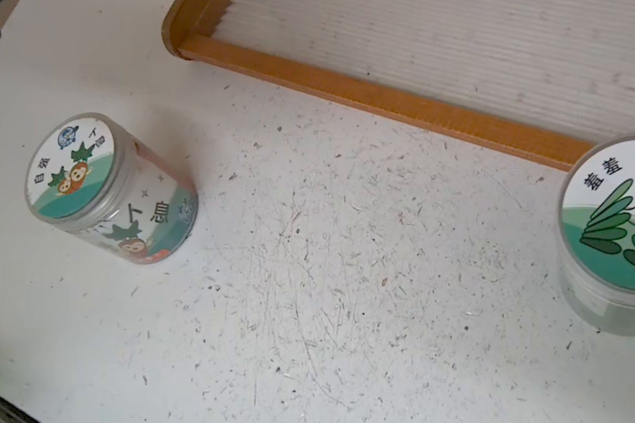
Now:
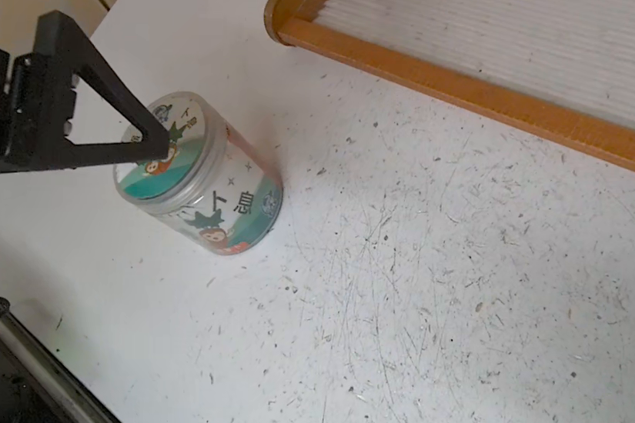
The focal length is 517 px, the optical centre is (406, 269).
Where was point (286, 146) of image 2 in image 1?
[196, 155]
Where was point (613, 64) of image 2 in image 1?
[481, 61]
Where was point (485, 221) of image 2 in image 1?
[383, 207]
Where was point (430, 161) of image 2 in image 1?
[332, 159]
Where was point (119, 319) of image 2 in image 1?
[45, 338]
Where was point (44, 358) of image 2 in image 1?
out of view
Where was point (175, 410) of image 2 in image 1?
[112, 414]
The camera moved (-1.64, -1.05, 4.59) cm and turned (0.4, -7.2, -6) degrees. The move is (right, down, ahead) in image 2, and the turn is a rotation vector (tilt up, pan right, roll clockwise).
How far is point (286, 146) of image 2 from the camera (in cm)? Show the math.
Same point in image 1: (196, 155)
Lens distortion: small, but non-square pixels can throw off triangulation
Depth ~ 43.4 cm
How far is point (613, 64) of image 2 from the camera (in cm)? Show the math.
Same point in image 1: (481, 61)
Lens distortion: small, but non-square pixels can throw off triangulation
Depth ~ 35.5 cm
